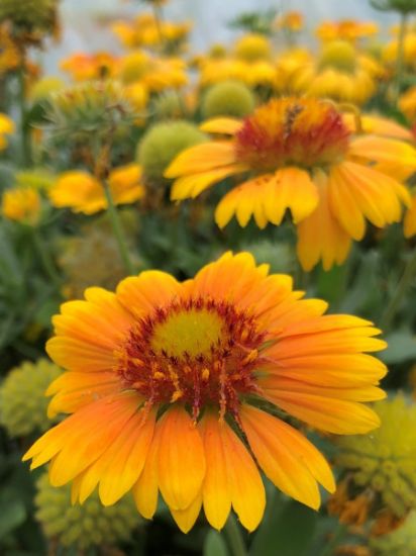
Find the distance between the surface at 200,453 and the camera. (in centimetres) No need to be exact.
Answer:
21 centimetres
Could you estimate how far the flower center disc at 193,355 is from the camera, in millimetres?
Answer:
223 millimetres
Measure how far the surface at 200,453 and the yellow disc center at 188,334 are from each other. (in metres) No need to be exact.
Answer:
0.03 metres
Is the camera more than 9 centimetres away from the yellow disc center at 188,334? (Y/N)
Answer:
Y
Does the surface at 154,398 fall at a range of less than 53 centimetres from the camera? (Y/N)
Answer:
Y
